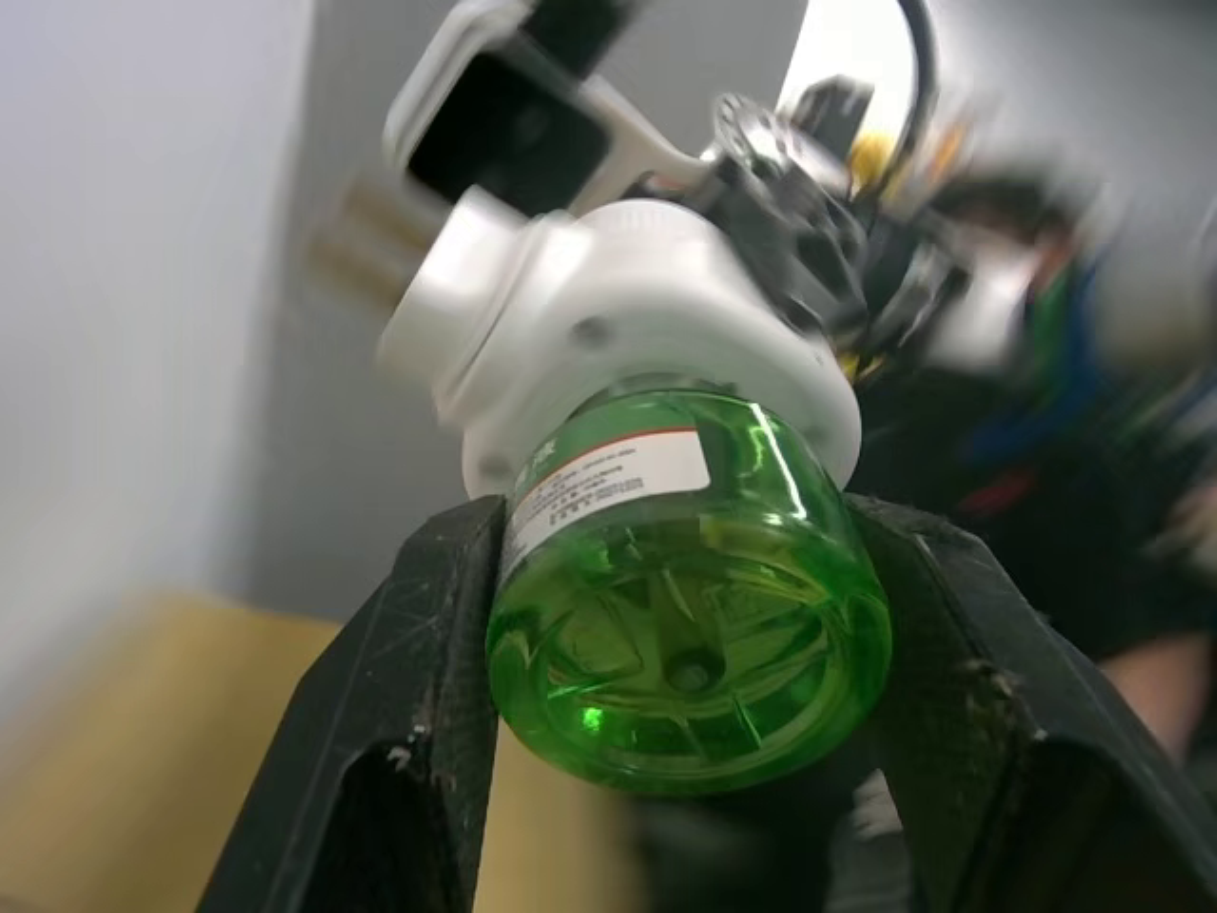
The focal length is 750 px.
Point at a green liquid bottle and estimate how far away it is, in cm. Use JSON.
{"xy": [691, 636], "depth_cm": 7.6}
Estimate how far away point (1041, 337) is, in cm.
29.9
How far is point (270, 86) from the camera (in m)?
0.525
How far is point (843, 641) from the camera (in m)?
0.075
